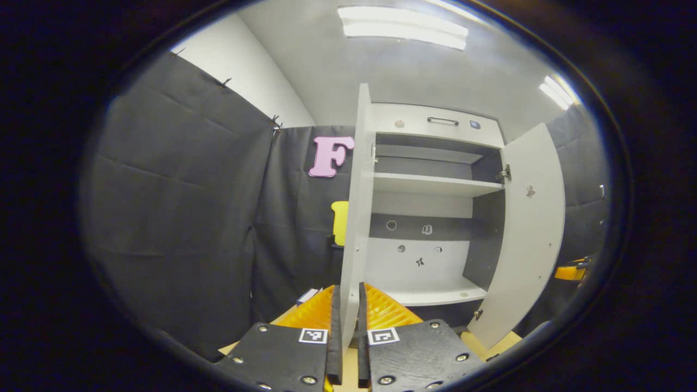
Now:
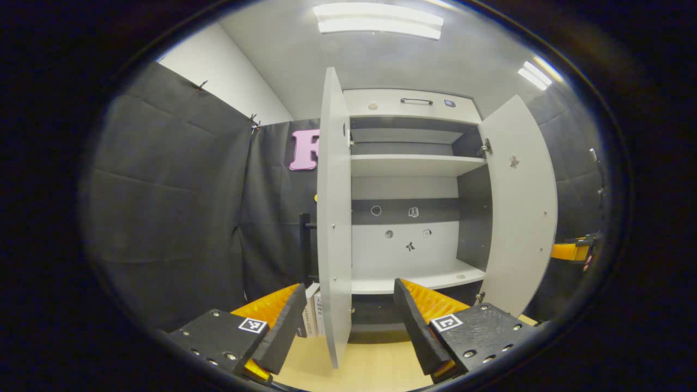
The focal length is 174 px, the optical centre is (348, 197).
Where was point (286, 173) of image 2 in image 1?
[305, 179]
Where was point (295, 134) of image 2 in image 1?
[317, 140]
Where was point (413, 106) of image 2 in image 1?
[439, 126]
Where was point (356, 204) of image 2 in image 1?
[374, 218]
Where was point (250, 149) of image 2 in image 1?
[271, 152]
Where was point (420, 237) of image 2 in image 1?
[430, 253]
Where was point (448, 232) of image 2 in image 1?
[458, 251]
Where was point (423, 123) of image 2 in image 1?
[447, 144]
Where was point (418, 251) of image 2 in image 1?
[427, 266]
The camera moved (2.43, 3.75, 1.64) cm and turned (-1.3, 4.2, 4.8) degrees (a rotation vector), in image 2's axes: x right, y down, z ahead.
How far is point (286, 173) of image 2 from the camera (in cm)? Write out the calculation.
Match in image 1: (305, 179)
Lens distortion: small
Without the rotation = (305, 179) rotated by (1.3, -4.2, -4.8) degrees = (290, 179)
Disparity in y = 179 - 173 = 6 px, too small to triangulate
Estimated depth ~ 95.4 cm
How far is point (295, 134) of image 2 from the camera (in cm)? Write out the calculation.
Match in image 1: (317, 140)
Lens distortion: too large to triangulate
Estimated depth ~ 99.4 cm
